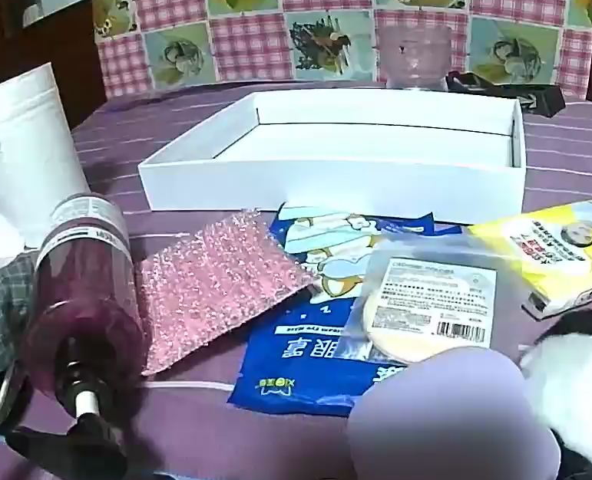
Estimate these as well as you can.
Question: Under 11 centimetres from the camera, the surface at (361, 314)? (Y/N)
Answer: N

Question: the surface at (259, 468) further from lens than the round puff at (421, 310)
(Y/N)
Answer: N

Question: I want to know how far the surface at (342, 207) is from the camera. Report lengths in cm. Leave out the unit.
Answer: 29.0

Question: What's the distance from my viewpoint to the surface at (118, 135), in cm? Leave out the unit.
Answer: 62.5

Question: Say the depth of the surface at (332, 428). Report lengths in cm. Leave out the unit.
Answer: 16.1

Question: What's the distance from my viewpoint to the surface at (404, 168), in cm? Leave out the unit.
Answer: 26.3

